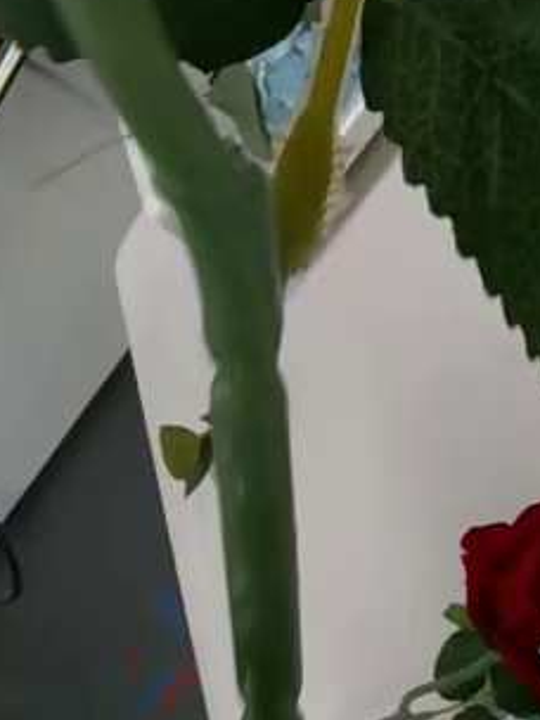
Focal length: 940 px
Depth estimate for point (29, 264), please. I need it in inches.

107.9 in.

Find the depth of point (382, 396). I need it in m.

0.599 m.

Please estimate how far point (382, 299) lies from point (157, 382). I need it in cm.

30.8 cm.

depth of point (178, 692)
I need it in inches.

80.6 in.

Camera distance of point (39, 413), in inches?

119.0 in.

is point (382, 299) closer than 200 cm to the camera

Yes.

